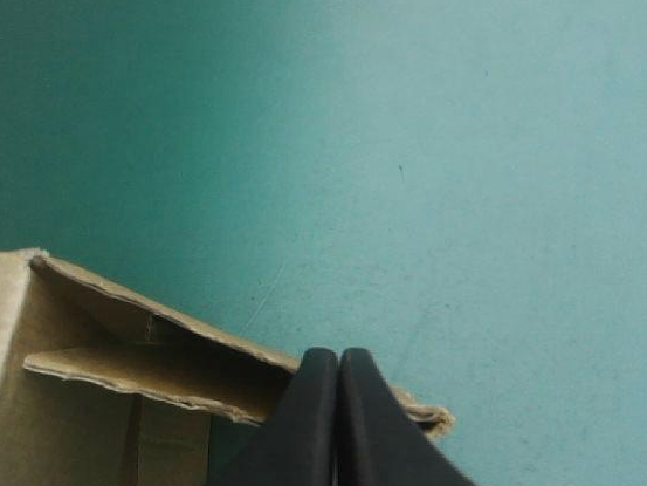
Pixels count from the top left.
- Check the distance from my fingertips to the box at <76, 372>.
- 57 millimetres
